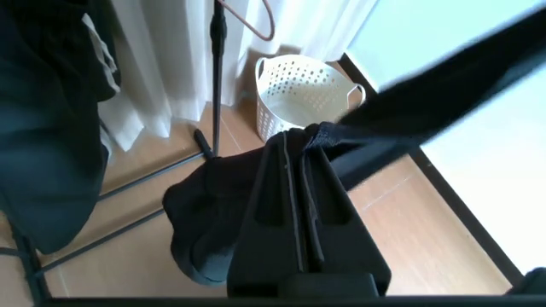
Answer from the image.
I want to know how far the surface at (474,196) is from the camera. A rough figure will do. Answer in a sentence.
Along the camera's viewing axis, the surface at (474,196) is 1.29 m out.
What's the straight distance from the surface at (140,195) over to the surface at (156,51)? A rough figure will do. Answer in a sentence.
The 3D distance between the surface at (140,195) and the surface at (156,51) comes to 0.57 m.
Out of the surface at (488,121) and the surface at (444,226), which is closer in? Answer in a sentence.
Of the surface at (444,226) and the surface at (488,121), the one nearer the lens is the surface at (488,121).
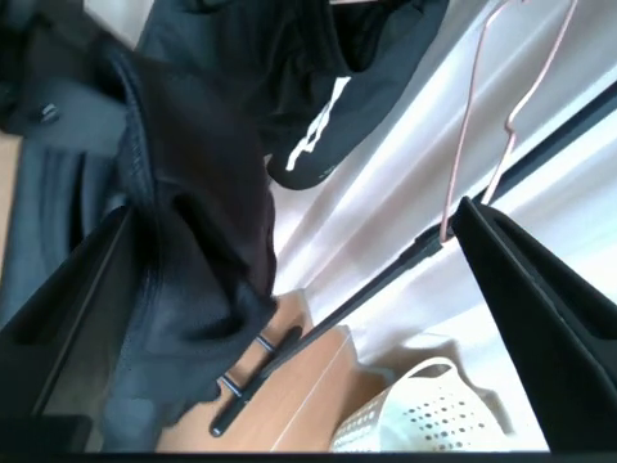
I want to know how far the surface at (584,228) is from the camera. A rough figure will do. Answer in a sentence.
Along the camera's viewing axis, the surface at (584,228) is 0.73 m out.
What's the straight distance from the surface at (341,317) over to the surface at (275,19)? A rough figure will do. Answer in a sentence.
The 3D distance between the surface at (341,317) and the surface at (275,19) comes to 0.54 m.
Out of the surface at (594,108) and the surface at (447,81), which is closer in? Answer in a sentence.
Of the surface at (447,81) and the surface at (594,108), the one nearer the lens is the surface at (594,108).
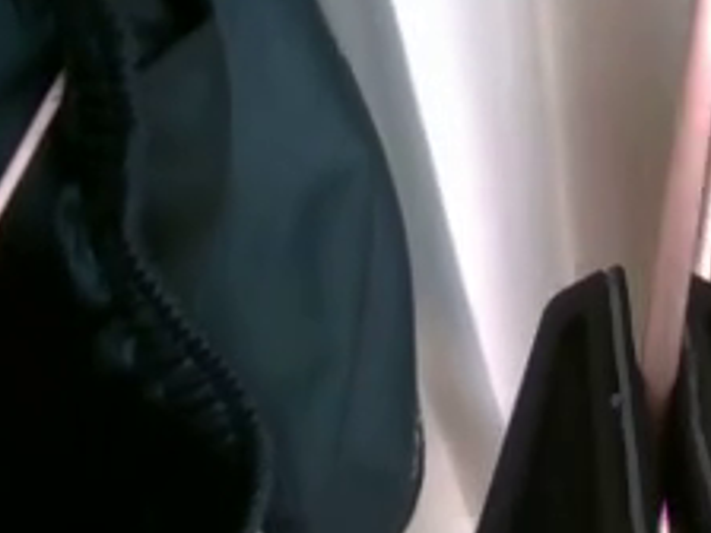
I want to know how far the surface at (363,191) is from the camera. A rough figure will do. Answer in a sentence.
Along the camera's viewing axis, the surface at (363,191) is 0.46 m out.
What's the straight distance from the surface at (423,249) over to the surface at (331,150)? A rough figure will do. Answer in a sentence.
The 3D distance between the surface at (423,249) and the surface at (331,150) comes to 0.16 m.
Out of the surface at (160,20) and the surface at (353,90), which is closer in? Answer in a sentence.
Of the surface at (353,90) and the surface at (160,20), the one nearer the lens is the surface at (160,20).
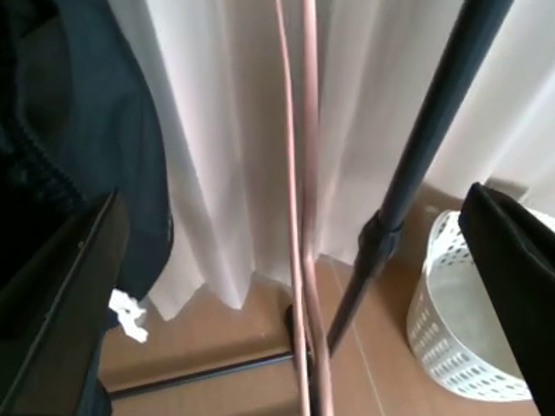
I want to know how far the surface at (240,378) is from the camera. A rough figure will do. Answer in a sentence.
Along the camera's viewing axis, the surface at (240,378) is 1.07 m out.
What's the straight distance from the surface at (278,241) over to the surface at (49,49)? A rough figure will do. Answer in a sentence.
The 3D distance between the surface at (278,241) and the surface at (49,49) comes to 0.76 m.
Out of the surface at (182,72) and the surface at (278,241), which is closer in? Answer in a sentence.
Of the surface at (278,241) and the surface at (182,72), the one nearer the lens is the surface at (182,72).
